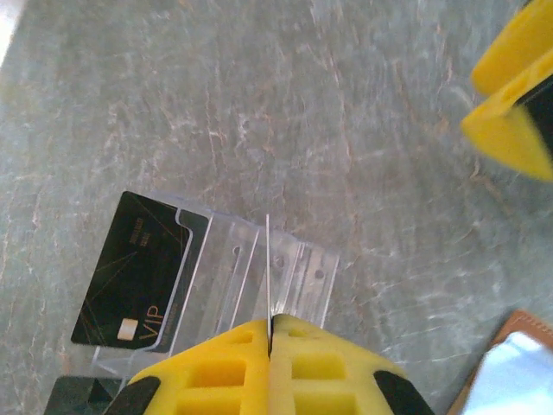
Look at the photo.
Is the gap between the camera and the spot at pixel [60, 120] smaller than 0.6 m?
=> yes
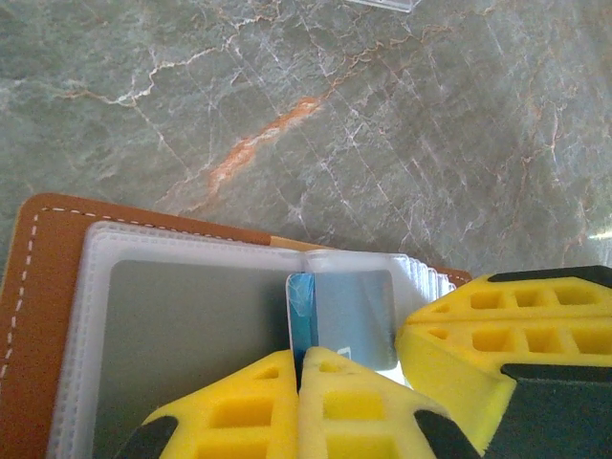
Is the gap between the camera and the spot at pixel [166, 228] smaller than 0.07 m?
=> no
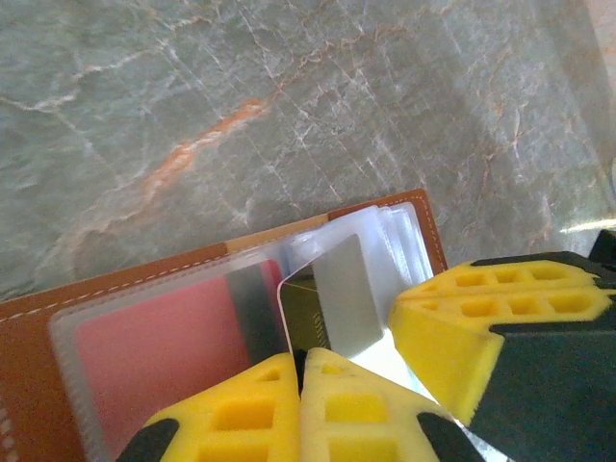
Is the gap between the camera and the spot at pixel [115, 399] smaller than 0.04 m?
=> no
